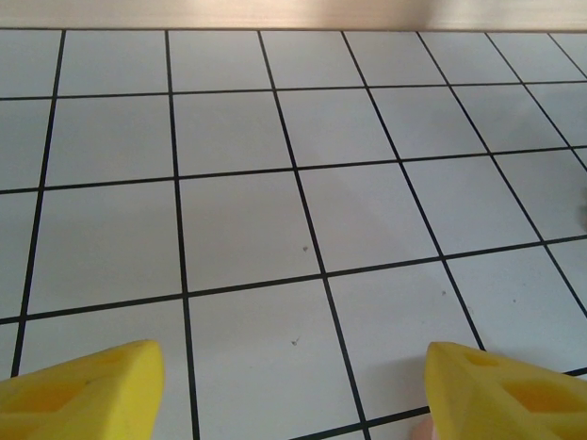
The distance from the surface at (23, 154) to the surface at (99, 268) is 0.13 m.
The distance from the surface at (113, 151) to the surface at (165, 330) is 0.16 m.
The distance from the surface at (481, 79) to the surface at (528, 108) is 0.06 m.
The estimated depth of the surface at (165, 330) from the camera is 0.24 m.
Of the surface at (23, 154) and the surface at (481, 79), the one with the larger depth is the surface at (481, 79).
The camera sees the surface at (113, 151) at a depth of 0.31 m.
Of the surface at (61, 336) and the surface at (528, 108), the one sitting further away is the surface at (528, 108).
